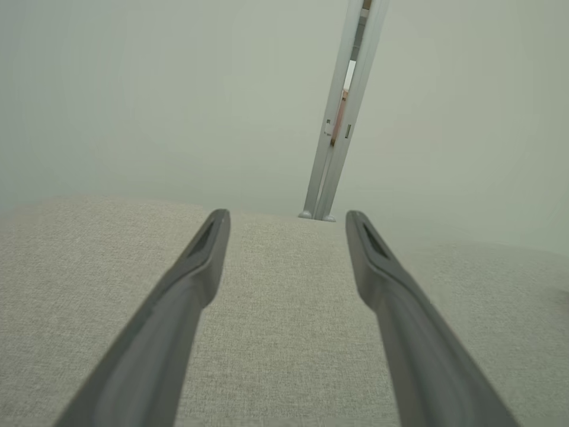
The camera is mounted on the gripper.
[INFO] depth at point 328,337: 0.280 m
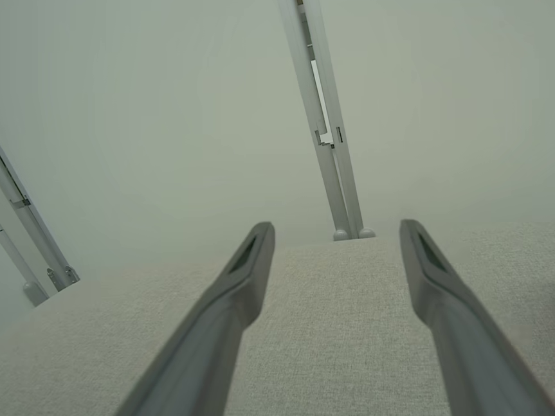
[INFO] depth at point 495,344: 0.058 m
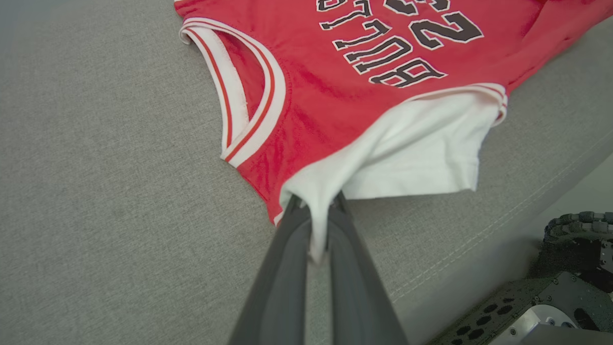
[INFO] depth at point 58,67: 0.243 m
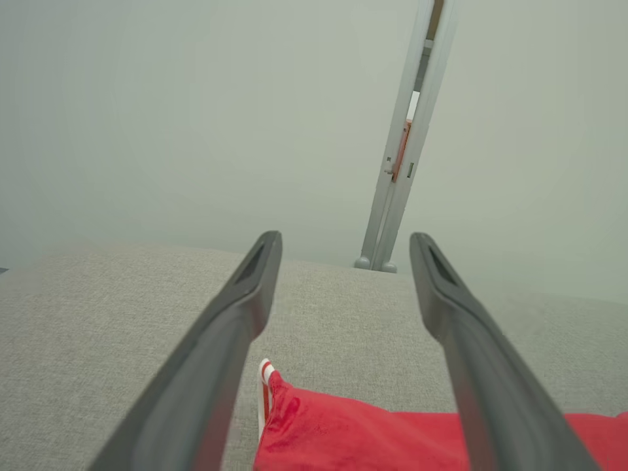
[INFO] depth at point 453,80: 0.650 m
